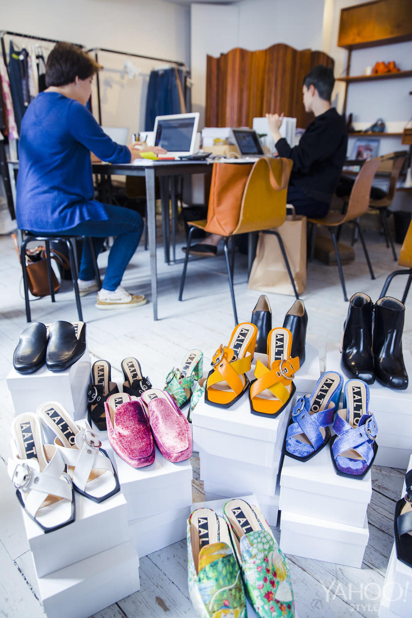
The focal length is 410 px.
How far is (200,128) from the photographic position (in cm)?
558

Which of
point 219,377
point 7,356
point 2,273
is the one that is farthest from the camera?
point 2,273

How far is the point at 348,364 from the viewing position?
1197 millimetres

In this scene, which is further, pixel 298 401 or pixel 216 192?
pixel 216 192

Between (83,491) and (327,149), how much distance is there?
2.41 metres

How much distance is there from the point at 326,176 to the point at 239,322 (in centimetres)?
122

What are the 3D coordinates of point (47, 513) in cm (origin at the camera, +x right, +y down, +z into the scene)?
(-30, 38, 76)

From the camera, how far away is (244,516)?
2.87ft

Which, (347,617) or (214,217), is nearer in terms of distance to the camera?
(347,617)

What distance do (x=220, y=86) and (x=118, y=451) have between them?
209 inches

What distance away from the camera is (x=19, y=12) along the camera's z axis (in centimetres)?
418

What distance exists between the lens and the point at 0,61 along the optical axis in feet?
12.6

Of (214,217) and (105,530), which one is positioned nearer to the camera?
(105,530)

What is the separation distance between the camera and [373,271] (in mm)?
3045

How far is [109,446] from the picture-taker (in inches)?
38.8

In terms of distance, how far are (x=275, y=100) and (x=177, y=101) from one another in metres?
1.26

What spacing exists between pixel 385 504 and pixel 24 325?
69.6 inches

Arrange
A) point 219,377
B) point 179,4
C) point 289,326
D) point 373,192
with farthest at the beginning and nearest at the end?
point 179,4 > point 373,192 > point 289,326 > point 219,377

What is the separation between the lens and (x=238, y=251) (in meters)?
3.61

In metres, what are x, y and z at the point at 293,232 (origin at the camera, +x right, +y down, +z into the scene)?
(0.52, -0.46, 2.42)

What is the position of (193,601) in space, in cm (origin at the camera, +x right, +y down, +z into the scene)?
(-2, 53, 73)

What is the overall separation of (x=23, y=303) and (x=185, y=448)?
1.81 m

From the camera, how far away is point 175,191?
11.0ft
